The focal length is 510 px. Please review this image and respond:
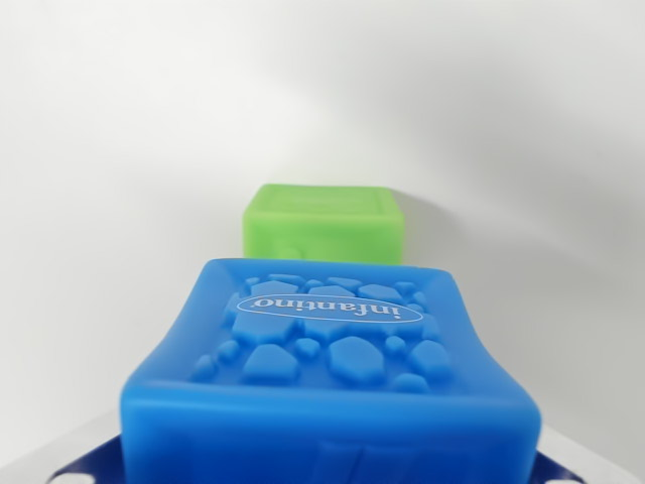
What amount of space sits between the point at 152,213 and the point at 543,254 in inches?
6.61

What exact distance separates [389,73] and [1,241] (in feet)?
0.583

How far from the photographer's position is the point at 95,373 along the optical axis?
0.238m

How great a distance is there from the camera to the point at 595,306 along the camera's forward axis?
0.746 ft

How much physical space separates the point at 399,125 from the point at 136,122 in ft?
0.347

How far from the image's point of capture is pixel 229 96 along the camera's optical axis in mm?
203

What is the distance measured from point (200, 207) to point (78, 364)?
0.096 meters

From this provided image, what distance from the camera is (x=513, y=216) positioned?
216 millimetres

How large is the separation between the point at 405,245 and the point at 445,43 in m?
0.082

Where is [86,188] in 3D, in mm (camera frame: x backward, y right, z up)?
(-213, -102, 23)

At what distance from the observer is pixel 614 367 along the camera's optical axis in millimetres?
236

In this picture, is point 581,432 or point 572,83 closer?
point 572,83

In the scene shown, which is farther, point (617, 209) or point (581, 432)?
point (581, 432)

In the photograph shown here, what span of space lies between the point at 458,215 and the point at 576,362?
0.091 m

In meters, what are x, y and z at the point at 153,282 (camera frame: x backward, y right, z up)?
(-0.225, -0.078, -0.017)

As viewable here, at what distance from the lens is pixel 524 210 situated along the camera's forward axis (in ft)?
0.706

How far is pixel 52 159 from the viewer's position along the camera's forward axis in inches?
8.28

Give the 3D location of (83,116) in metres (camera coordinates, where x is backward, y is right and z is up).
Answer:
(-0.205, -0.099, 0.051)

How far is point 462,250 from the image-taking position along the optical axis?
8.67 inches

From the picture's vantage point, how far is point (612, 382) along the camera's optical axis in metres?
0.238

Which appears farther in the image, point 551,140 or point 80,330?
point 80,330
